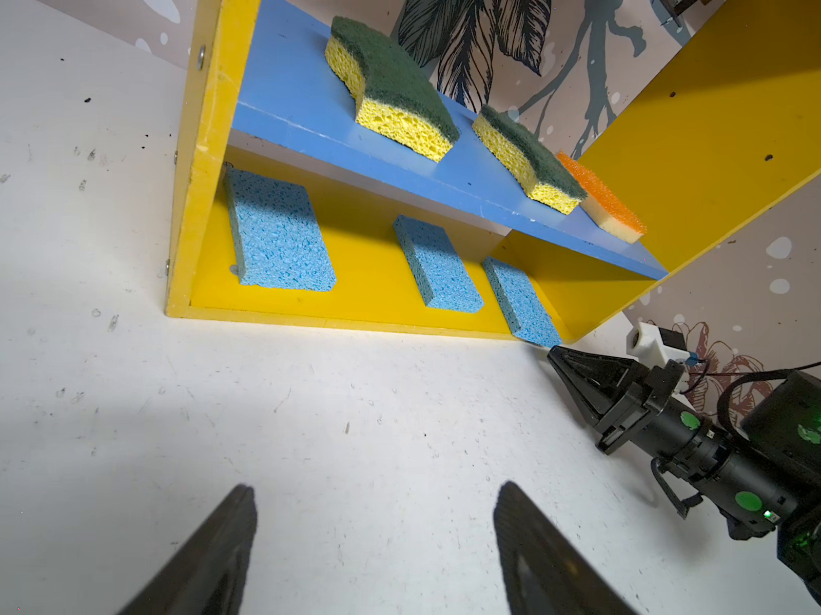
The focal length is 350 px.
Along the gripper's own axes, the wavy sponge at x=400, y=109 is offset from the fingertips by 0.7 inches to the right, 3.5 inches up and 6.2 inches forward.
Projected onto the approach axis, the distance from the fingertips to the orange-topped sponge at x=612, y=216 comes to 11.4 inches.
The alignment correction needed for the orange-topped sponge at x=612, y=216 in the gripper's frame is 9.8 inches to the right and 0.0 inches up.
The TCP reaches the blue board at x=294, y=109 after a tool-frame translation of 1.4 inches to the left, 3.5 inches up and 4.9 inches forward.
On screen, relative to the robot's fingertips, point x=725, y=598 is lower.
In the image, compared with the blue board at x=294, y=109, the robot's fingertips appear lower.
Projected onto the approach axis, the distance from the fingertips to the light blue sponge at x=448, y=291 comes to 10.6 inches.
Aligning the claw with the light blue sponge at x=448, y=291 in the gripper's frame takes 3.3 inches to the right and 2.7 inches down.
